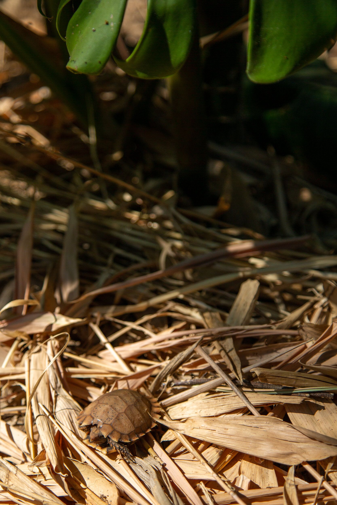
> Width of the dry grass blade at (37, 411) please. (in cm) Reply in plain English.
The dry grass blade at (37, 411) has a width of 1.2 cm.
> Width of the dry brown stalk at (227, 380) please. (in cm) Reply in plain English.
The dry brown stalk at (227, 380) has a width of 0.4 cm.
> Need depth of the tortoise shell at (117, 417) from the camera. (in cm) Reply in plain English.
Looking through the camera, the tortoise shell at (117, 417) is about 30.9 cm away.
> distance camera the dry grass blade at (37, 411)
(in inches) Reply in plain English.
The camera is separated from the dry grass blade at (37, 411) by 12.9 in.
